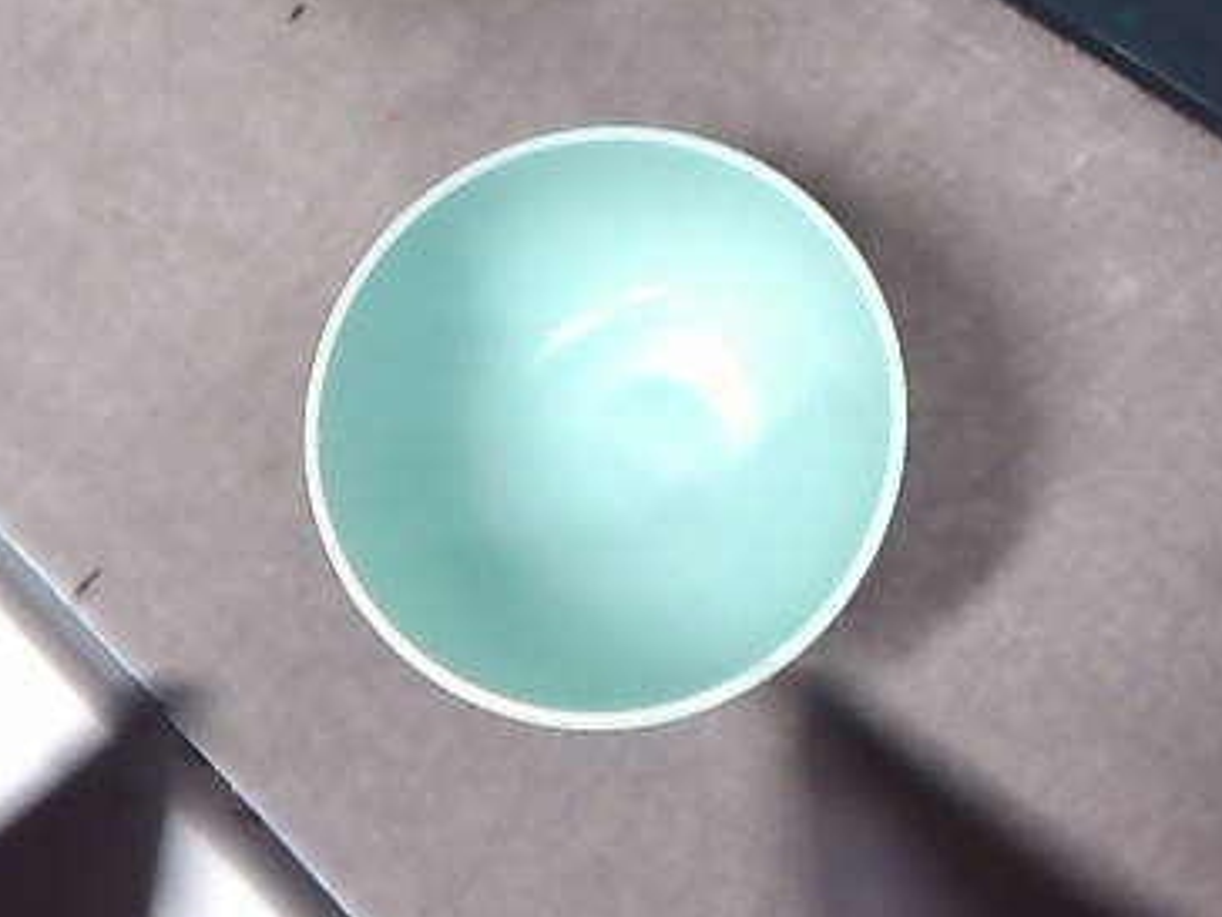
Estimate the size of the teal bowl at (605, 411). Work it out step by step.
Actual span ≈ 11.6 cm
Opposite edges: (307, 428), (904, 428)
Span in pixels = 904 − 307 = 597 px
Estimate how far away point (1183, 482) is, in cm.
31.4
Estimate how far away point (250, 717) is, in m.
0.359
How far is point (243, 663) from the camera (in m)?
0.363
